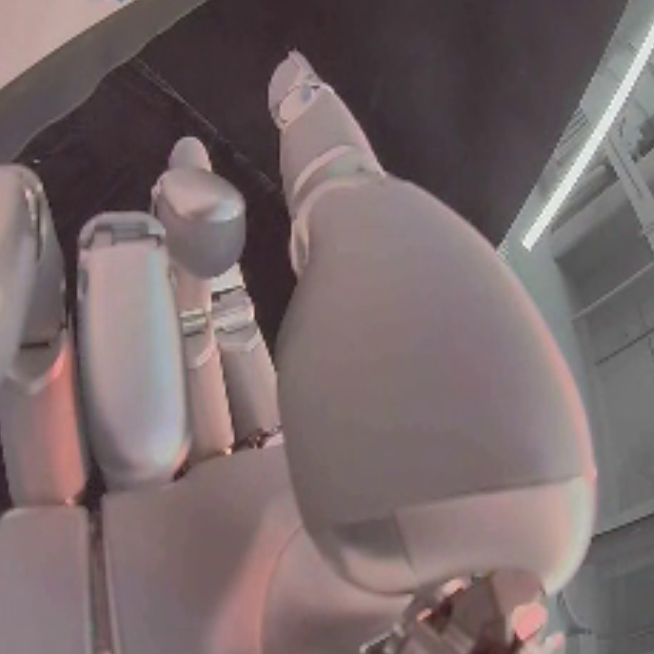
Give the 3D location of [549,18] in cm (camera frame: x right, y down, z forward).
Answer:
(67.7, -67.8, 86.3)

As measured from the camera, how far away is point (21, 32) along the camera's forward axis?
155 mm

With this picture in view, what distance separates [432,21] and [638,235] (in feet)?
7.654

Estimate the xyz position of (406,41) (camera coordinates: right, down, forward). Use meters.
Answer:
(0.233, -0.619, 0.922)

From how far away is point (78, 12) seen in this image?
19.6 cm

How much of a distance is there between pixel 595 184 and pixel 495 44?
7.644ft

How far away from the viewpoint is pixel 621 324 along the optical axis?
2.326m

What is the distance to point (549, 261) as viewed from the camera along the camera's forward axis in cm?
270.0

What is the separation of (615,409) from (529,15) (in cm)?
234.6

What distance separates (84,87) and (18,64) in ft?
0.401

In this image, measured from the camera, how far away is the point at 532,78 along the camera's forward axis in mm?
972

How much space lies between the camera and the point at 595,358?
8.226 ft

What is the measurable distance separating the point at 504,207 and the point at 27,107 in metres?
1.349

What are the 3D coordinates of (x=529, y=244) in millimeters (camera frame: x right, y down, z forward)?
(1246, -355, 2166)

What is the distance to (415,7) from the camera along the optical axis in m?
0.865

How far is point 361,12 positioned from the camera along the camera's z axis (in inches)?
34.39

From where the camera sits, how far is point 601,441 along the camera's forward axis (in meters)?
2.255

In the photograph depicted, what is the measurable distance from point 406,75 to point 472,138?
27.5cm
